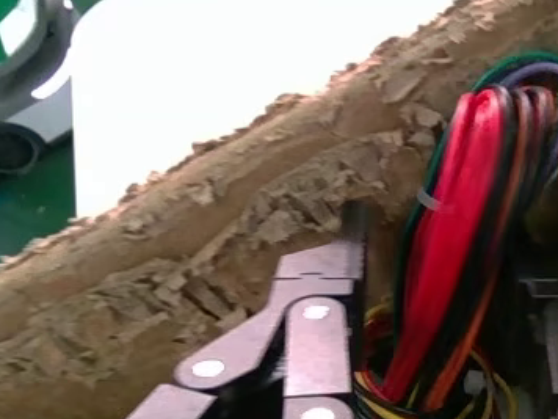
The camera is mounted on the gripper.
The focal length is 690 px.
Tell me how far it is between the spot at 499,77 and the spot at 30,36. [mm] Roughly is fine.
Roughly 1703 mm in a straight line.
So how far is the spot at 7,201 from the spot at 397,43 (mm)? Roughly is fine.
Best guess: 1945 mm.
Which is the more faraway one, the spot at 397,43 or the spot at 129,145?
The spot at 129,145, it's more distant.
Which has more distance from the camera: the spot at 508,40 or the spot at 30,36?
The spot at 30,36, it's more distant.
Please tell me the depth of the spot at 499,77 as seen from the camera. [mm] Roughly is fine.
Looks like 148 mm.
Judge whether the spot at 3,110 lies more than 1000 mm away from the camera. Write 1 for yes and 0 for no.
1
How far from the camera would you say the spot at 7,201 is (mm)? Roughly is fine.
The spot at 7,201 sits about 1951 mm away.
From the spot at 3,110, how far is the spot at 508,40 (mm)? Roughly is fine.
Looks like 1804 mm.
